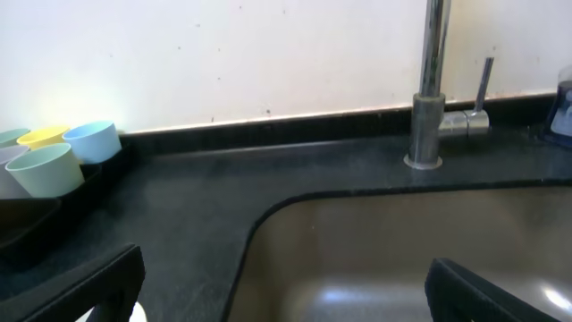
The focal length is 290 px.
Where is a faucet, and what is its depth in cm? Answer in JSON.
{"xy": [435, 124], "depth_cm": 37.0}
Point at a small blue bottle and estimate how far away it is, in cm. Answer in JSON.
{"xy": [557, 134], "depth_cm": 40.6}
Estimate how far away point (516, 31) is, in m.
0.41
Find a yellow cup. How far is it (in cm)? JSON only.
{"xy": [45, 137], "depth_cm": 50.6}
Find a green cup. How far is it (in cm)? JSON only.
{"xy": [45, 170], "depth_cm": 38.2}
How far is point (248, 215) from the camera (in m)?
0.37
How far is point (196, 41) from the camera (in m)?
0.45
